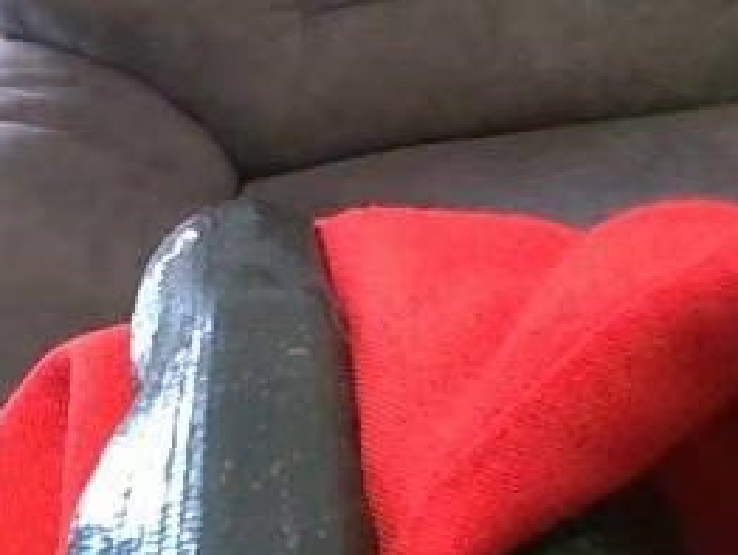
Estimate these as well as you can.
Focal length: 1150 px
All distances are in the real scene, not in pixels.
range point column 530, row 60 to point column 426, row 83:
82 millimeters
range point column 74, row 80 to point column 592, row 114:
415 millimeters
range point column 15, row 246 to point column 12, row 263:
17 millimeters
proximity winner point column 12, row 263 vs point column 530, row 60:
point column 12, row 263
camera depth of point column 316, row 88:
913 millimeters
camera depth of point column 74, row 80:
910 millimeters
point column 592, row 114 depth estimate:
905 millimeters
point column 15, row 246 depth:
721 millimeters
